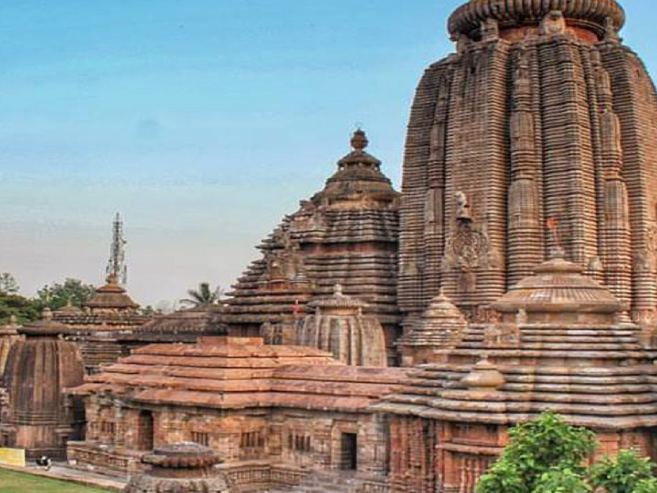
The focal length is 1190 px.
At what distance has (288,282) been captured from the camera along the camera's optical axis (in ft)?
132

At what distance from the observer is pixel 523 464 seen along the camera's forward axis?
53.5 ft

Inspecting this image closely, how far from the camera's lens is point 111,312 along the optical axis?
6155 cm

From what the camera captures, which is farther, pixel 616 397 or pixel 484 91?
pixel 484 91

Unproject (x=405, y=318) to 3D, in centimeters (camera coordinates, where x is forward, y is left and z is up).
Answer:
(3918, -251, -236)

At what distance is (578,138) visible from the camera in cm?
3676

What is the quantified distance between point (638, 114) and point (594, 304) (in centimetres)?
1590

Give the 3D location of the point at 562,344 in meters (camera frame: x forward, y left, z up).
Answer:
(22.79, -4.38, -1.84)

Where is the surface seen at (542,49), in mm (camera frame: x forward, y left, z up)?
(38512, -6772, 6256)

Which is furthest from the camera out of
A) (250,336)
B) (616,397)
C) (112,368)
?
(250,336)

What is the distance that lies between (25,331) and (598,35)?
2145 centimetres

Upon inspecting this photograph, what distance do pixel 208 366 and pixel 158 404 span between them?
1598 millimetres

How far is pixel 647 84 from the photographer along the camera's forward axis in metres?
39.5

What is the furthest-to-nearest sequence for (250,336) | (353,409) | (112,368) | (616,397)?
(250,336) > (112,368) > (353,409) > (616,397)

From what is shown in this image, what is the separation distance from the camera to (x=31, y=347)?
117 feet

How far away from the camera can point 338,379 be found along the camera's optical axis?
93.5 feet

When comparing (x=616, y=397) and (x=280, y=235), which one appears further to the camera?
(x=280, y=235)

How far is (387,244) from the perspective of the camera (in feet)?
134

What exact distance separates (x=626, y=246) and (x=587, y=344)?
14.8 metres

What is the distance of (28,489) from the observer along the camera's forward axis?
2854 centimetres

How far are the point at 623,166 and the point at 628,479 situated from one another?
76.9ft

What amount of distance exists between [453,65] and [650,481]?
2676 centimetres

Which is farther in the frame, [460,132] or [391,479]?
[460,132]
